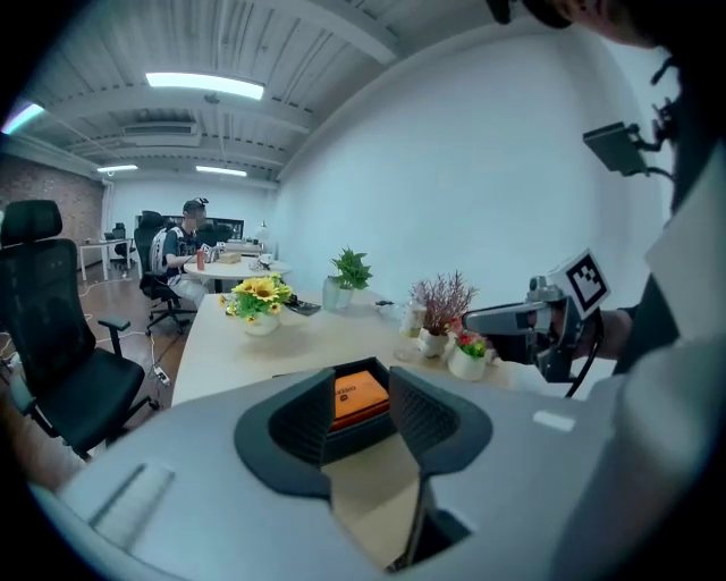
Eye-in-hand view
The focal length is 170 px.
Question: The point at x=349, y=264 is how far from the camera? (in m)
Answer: 0.809 meters

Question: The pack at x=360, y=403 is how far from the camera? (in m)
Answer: 0.235 meters

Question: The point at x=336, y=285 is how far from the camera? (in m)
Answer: 0.778 meters

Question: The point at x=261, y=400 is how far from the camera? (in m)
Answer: 0.065 meters

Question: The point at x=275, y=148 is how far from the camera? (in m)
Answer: 3.129 meters

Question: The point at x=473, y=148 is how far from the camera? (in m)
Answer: 0.663 meters

